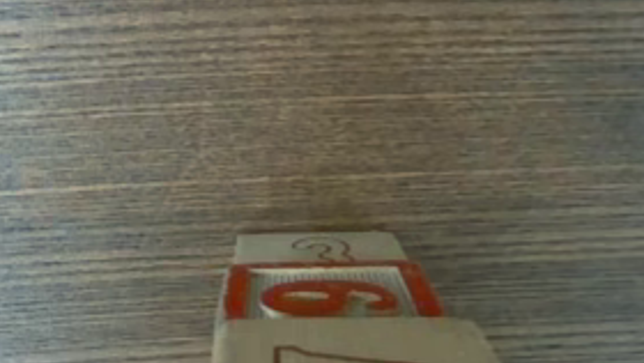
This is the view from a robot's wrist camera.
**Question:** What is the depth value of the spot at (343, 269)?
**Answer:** Roughly 11.1 centimetres from the viewpoint.

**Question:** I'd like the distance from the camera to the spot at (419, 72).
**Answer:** That's 13.9 centimetres.

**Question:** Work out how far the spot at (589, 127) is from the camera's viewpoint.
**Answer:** That's 14.4 centimetres.

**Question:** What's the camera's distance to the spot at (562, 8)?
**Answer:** Roughly 13.8 centimetres from the viewpoint.

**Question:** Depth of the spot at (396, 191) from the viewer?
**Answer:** The depth is 14.4 centimetres.

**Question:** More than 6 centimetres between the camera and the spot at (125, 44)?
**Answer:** yes

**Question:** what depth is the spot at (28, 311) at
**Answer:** I'd say 14.6 centimetres.

